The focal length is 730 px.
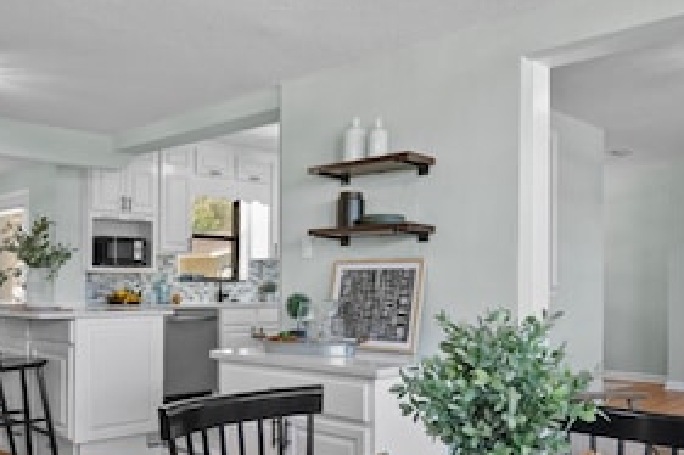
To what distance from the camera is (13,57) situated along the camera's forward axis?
142 inches

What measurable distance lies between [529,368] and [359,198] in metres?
2.50

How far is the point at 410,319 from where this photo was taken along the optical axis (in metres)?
3.50

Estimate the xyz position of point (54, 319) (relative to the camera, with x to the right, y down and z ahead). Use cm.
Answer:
(-177, 57, 431)

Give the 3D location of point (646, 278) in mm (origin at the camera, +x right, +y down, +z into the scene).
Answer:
(3358, 587, 8407)

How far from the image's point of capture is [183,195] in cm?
647

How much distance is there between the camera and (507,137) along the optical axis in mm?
3273

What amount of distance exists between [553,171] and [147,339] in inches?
112

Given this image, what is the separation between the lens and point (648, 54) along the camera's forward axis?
13.7 ft

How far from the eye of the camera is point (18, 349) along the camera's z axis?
15.7ft

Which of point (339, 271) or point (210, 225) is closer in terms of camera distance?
point (339, 271)

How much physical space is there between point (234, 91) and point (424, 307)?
1.84 metres

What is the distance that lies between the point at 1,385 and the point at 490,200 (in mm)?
3367

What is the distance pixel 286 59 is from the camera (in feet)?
12.5

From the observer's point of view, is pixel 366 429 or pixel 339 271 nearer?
pixel 366 429

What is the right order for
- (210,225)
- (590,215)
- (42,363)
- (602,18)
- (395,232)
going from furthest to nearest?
(210,225) > (590,215) > (42,363) > (395,232) > (602,18)

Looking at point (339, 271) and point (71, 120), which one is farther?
point (71, 120)

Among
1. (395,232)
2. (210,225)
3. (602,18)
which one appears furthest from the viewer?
(210,225)

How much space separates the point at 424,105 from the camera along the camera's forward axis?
11.8 ft

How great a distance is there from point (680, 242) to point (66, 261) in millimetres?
6239

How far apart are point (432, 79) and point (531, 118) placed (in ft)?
1.77

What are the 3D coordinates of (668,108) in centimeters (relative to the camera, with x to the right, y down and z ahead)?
(232, -85, 548)

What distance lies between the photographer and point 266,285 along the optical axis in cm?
691
